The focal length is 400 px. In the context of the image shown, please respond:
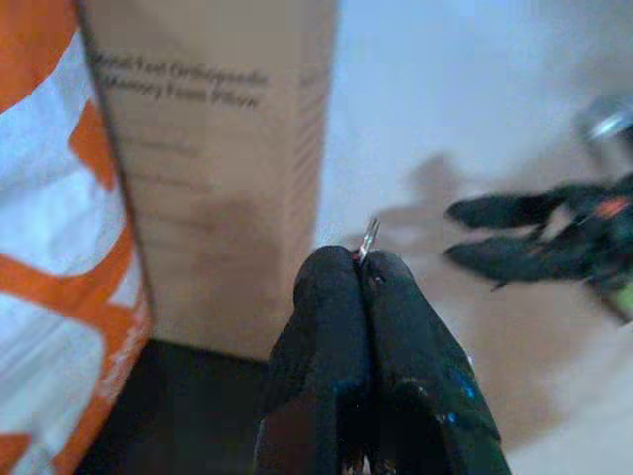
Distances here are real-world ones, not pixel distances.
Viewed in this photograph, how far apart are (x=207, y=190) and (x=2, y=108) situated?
15.4cm

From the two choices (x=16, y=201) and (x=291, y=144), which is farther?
(x=291, y=144)

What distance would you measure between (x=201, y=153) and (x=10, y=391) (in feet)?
0.631

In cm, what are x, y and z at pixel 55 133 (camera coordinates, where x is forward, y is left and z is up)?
(21.9, 14.5, 5.9)

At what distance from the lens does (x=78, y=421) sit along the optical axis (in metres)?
0.269

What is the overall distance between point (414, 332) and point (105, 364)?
29.6 centimetres

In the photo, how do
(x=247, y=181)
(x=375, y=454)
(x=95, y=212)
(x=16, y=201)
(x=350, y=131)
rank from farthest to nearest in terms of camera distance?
(x=350, y=131)
(x=247, y=181)
(x=95, y=212)
(x=16, y=201)
(x=375, y=454)

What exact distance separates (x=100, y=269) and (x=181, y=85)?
0.464 feet

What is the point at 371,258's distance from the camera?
0.089 metres

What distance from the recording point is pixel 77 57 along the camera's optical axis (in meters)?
0.235

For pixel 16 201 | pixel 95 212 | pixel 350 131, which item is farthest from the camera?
pixel 350 131

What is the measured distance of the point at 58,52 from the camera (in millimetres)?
218

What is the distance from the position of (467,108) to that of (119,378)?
0.422 metres

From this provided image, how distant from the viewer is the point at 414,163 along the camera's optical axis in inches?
18.51

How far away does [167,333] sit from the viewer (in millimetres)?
424

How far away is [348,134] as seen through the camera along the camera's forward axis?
1.506ft

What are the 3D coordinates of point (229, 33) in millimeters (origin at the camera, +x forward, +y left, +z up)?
(263, 59, 137)

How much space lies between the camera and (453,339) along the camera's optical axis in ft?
0.220

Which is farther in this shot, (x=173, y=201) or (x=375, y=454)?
(x=173, y=201)

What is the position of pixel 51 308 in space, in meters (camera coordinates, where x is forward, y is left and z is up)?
(0.234, 0.157, -0.041)

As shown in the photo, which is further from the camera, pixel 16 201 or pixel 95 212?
pixel 95 212

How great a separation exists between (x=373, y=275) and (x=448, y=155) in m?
0.417

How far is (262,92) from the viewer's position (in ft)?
0.923
